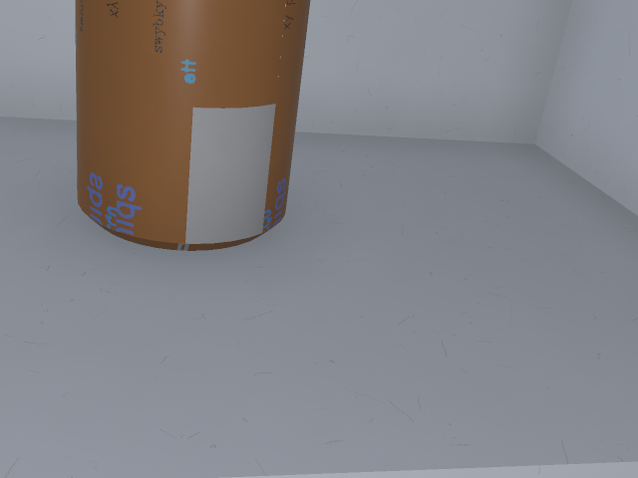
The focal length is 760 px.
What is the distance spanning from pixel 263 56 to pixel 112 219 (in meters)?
0.086

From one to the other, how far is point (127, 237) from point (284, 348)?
8.9 centimetres

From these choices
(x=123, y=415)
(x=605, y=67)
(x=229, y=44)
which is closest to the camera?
(x=123, y=415)

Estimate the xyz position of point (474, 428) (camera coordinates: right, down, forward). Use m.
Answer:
(0.044, 0.054, 0.218)

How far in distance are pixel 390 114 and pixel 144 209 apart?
22.4 cm

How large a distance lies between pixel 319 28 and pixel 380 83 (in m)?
0.051

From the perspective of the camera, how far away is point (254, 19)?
0.260 meters

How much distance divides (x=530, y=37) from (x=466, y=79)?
4.5 centimetres

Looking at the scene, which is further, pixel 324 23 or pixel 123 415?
pixel 324 23

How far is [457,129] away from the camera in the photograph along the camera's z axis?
0.480 metres

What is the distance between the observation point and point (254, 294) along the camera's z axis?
0.890ft

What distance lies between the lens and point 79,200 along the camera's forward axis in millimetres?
306

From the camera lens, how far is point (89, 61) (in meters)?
0.272

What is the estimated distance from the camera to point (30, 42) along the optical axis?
403 millimetres

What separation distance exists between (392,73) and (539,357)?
242mm

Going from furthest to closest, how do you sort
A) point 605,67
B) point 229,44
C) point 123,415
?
point 605,67, point 229,44, point 123,415

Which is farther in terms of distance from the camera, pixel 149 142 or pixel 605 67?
pixel 605 67

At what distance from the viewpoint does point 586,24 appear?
0.444m

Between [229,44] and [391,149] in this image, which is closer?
[229,44]

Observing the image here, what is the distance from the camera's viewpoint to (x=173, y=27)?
0.253 m

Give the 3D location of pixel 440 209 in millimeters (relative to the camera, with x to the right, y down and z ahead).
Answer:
(59, -14, 370)

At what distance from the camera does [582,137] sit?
0.445 m

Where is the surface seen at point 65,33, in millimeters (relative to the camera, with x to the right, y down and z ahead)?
(-138, -112, 405)
